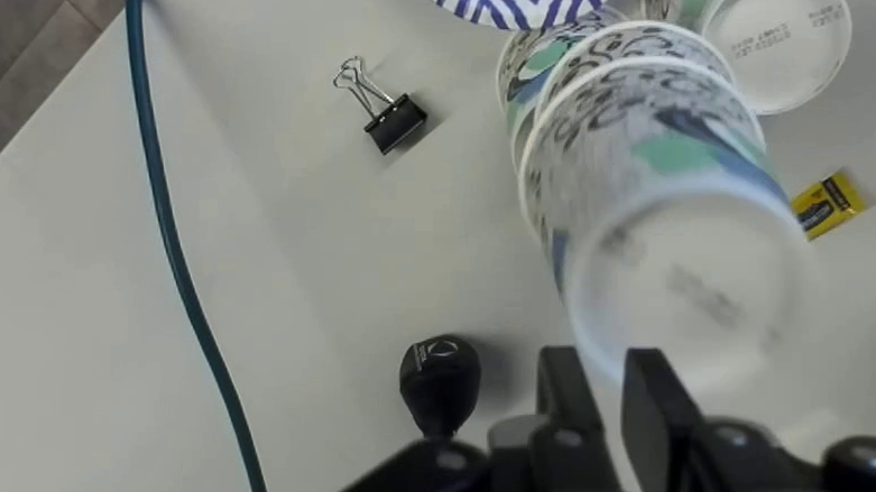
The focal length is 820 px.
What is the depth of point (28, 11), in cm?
134.9
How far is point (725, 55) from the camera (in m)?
0.35
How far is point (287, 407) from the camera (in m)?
0.62
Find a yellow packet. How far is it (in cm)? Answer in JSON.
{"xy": [827, 204], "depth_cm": 48.5}
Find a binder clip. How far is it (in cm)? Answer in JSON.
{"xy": [398, 120], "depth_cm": 48.1}
